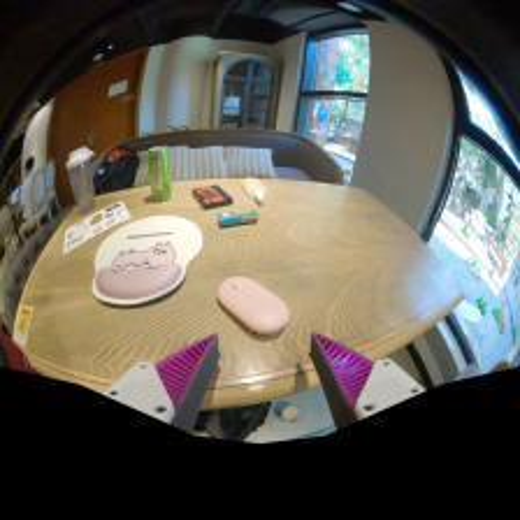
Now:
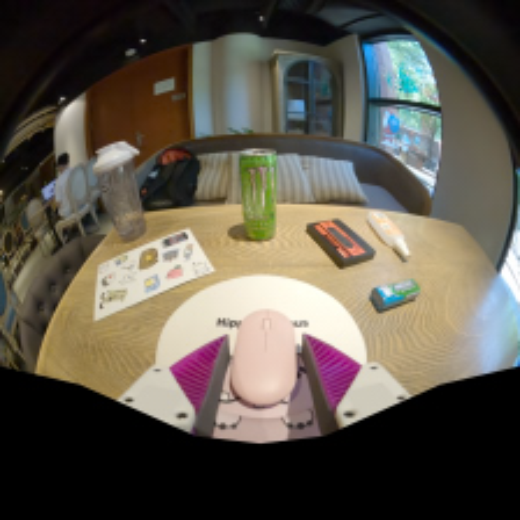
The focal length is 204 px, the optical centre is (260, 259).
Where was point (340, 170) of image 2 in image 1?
[256, 157]
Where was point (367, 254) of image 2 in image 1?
[226, 200]
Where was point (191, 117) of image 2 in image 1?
[137, 116]
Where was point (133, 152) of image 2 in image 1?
[90, 153]
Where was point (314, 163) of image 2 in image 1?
[234, 152]
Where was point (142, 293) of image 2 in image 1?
[91, 234]
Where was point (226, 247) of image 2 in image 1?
[140, 207]
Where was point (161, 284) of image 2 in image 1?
[102, 228]
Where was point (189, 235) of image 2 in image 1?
[121, 204]
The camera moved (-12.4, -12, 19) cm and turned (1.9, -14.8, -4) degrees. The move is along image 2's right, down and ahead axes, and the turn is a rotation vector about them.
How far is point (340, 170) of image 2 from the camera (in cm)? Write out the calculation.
In image 1: (256, 157)
Lens distortion: too large to triangulate
Depth by eye ≈ 104.4 cm
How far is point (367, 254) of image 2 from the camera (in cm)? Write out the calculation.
In image 1: (226, 200)
Lens distortion: too large to triangulate
Depth by eye ≈ 29.7 cm
